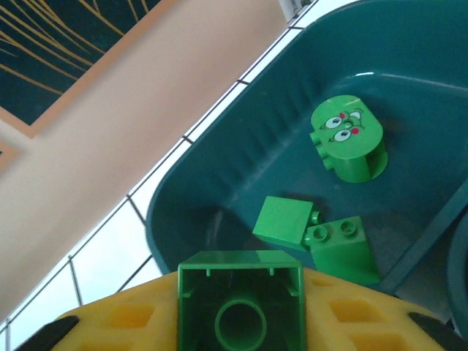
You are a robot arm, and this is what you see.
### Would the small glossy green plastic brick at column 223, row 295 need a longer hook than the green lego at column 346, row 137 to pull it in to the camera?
no

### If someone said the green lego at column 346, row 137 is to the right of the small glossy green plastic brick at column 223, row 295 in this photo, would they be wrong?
no

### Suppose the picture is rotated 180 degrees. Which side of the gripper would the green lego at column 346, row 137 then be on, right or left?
left

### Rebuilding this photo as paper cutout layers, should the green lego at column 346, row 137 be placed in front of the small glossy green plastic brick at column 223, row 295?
no

